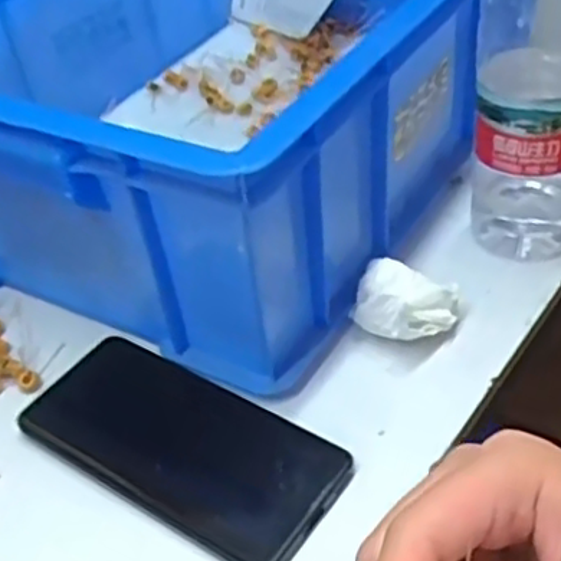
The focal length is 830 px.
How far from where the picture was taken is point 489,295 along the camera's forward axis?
0.476 m

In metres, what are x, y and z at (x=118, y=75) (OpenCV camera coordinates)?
(-0.122, -0.155, 0.634)

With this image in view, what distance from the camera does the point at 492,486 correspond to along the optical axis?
0.782 feet

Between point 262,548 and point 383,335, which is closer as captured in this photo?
point 262,548

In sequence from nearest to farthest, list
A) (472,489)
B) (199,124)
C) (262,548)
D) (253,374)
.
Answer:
(472,489), (262,548), (253,374), (199,124)

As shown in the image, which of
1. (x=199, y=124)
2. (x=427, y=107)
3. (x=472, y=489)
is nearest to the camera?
(x=472, y=489)

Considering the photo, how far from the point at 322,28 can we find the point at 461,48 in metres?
0.224

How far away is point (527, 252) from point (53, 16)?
355 mm

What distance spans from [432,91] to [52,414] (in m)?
0.287

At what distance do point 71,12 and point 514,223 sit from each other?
0.337 metres

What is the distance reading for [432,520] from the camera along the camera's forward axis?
0.231 metres

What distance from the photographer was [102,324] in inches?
18.93

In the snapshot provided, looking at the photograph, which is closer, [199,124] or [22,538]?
[22,538]

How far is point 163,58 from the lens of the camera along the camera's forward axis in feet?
2.204

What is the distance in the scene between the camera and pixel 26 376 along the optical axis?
448 millimetres

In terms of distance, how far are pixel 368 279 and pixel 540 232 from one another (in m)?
0.123

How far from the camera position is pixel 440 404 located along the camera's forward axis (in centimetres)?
41.8

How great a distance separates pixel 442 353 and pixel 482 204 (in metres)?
0.109

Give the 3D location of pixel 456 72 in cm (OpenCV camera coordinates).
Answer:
(11.1, -13.0, 52.1)

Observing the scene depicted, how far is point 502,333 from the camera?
0.457 metres

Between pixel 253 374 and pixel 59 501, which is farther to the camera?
pixel 253 374

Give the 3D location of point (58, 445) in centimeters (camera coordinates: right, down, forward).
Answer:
(-11.1, 8.2, 41.2)

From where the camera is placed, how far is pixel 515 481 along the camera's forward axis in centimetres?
24.1
